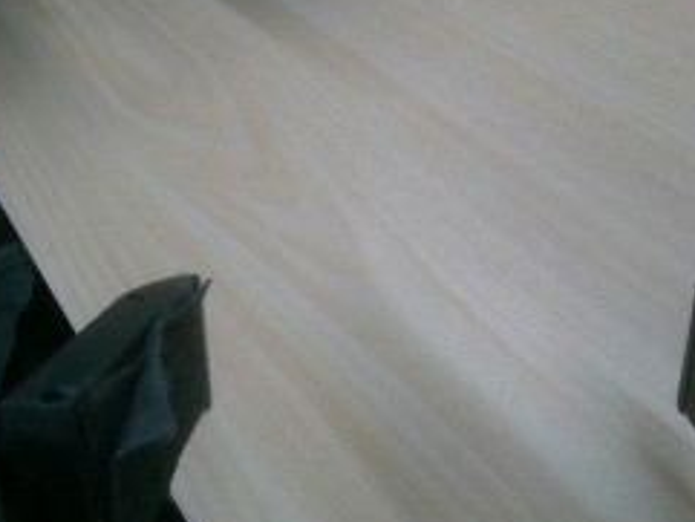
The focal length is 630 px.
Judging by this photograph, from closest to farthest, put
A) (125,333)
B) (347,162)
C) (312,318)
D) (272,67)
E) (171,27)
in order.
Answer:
(125,333) → (312,318) → (347,162) → (272,67) → (171,27)

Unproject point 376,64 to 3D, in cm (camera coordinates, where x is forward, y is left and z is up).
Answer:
(18.6, -0.9, 5.8)

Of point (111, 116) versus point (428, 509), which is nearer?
point (428, 509)

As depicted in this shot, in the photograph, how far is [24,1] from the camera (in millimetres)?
261

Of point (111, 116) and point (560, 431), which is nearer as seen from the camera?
point (560, 431)

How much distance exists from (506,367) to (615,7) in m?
0.11

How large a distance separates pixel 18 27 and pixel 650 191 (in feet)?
0.78

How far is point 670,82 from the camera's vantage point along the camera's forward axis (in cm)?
15.4

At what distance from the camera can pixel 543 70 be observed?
16.7 centimetres

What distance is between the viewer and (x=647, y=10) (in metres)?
0.17

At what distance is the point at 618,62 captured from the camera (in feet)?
0.53

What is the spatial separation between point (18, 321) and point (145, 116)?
133 mm

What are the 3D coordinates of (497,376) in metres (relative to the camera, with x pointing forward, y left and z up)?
(0.127, -0.031, -0.024)

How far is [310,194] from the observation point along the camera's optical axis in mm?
167

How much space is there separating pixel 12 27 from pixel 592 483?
0.856 feet

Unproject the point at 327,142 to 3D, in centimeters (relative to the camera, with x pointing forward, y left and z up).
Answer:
(17.5, 0.5, 3.3)

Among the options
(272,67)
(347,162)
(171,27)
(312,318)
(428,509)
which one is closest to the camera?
(428,509)

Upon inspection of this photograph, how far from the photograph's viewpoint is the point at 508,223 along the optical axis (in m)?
0.14

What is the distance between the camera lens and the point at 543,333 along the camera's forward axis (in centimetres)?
12.9

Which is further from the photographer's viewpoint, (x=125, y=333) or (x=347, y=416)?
(x=347, y=416)

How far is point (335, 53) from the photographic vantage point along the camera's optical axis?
194 mm

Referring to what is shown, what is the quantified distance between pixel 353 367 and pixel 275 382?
0.02 metres

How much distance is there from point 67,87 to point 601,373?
19.5 cm
